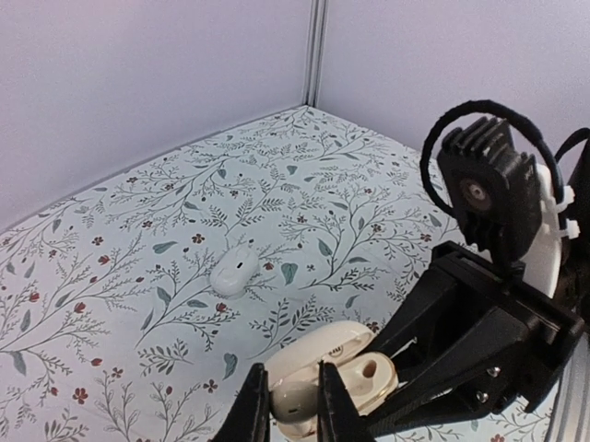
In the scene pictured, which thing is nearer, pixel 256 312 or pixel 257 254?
pixel 256 312

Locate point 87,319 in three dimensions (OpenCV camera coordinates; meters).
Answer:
(-0.221, 0.110, 0.278)

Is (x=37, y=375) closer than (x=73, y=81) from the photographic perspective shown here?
Yes

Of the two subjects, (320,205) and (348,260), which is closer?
(348,260)

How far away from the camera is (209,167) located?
523 millimetres

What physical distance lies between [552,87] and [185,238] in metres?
0.696

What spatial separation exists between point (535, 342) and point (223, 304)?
0.282 metres

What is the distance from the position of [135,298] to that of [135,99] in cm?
35.4

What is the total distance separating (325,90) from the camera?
804 millimetres

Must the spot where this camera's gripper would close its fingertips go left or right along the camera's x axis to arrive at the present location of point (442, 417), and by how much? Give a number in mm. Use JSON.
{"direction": "right", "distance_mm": 72}

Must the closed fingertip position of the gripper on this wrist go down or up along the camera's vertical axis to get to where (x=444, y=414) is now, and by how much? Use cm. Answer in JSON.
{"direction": "down", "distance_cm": 4.4}

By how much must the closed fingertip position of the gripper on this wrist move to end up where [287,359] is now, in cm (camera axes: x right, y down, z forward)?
(-0.2, 0.2, 1.7)

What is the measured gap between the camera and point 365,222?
0.440 metres

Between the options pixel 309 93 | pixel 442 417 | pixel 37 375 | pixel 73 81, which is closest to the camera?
pixel 442 417

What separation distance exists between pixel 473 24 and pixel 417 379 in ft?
2.177

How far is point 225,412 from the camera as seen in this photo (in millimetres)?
230

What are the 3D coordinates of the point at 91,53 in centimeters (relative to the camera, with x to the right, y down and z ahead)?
(-31.2, -25.4, 37.6)

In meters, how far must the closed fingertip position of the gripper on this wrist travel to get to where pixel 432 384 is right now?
0.059

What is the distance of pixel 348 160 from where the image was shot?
1.888 ft

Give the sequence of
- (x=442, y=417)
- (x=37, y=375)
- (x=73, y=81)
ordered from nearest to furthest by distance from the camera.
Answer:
(x=442, y=417) → (x=37, y=375) → (x=73, y=81)

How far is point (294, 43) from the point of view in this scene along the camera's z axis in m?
0.696

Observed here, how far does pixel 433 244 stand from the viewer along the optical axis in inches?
16.30

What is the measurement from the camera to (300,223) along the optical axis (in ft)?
1.408

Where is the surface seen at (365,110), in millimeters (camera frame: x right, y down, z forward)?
(185, -268, 752)

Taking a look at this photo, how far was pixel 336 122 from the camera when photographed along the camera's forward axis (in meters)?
0.715

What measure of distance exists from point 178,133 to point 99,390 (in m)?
0.487

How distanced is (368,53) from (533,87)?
38.7cm
